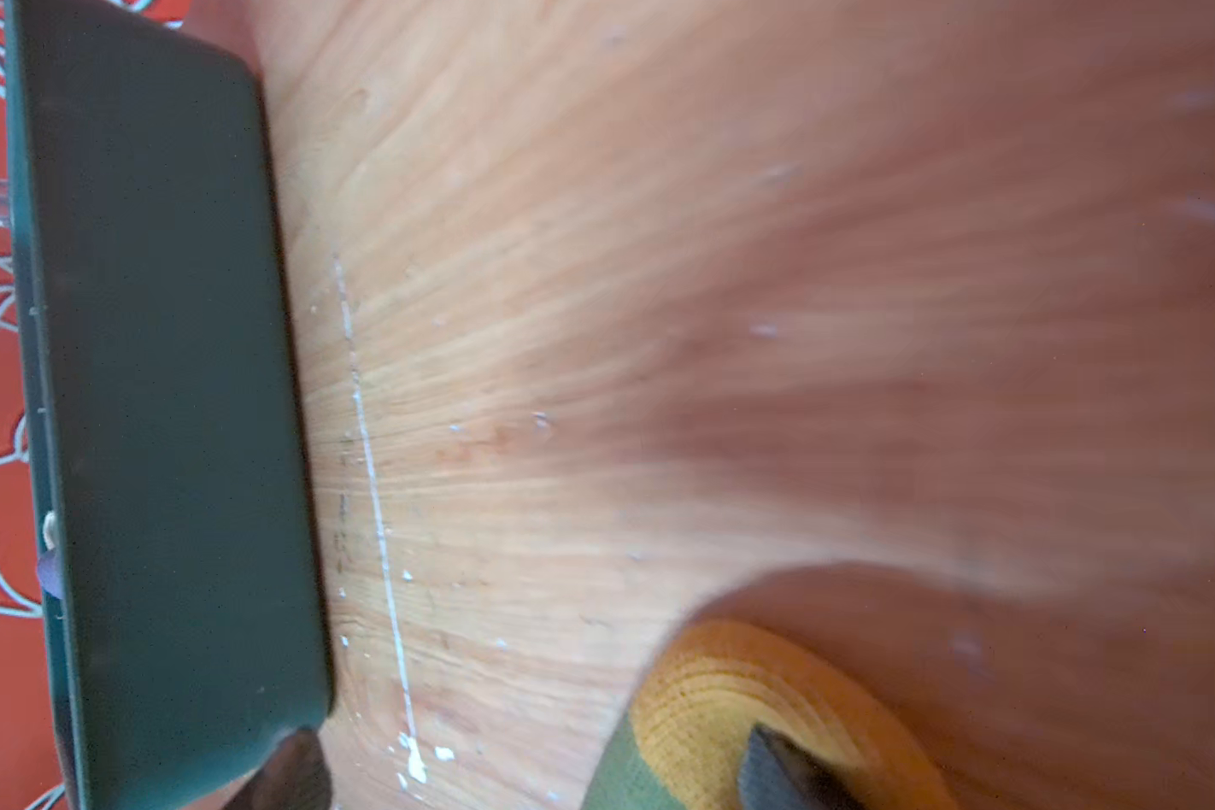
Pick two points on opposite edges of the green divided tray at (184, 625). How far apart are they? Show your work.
True size: about 27.5 cm
Opposite edges: (114, 6), (203, 792)
Size in pixels = sqrt((203 - 114)^2 + (792 - 6)^2) = 791 px
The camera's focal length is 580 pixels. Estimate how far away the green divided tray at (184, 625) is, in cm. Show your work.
Depth = focal length * true size / size in pixels = 580 * 27.5 / 791 = 20.2 cm
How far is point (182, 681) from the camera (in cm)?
19.9
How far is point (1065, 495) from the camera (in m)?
0.07
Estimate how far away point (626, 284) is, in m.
0.12
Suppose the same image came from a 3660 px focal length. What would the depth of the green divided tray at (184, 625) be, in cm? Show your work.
Depth = focal length * true size / size in pixels = 3660 * 27.5 / 791 = 127.2 cm
